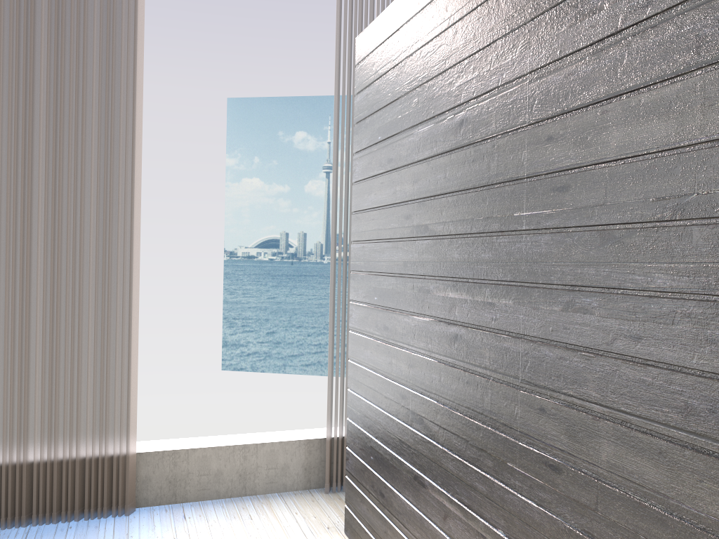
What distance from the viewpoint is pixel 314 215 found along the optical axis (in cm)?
3273

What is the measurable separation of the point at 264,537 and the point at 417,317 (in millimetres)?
1291

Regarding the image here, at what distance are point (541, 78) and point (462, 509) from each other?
117cm

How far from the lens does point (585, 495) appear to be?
1.28m

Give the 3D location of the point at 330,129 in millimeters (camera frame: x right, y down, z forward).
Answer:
(-1522, -7317, 32527)

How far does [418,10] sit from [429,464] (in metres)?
1.48

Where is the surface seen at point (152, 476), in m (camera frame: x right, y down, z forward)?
(-0.98, 0.98, 2.94)

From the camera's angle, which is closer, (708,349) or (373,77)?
(708,349)

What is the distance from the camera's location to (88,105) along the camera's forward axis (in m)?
2.75

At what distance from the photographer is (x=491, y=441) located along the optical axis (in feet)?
5.31

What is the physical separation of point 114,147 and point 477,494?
214 cm

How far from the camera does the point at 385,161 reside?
2.34 metres

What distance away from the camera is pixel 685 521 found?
3.47ft

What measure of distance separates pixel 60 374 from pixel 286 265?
30380 millimetres

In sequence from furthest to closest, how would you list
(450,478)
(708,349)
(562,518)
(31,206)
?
(31,206)
(450,478)
(562,518)
(708,349)

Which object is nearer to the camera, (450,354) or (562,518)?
(562,518)

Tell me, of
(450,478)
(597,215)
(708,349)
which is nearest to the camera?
(708,349)

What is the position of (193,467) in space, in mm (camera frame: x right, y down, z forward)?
(-801, 953, 3002)

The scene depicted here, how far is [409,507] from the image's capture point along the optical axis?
2080 millimetres

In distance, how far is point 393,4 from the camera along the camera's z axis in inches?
90.1

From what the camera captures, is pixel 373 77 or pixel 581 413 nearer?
pixel 581 413

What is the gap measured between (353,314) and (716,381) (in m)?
1.74

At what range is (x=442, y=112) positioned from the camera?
1914 mm
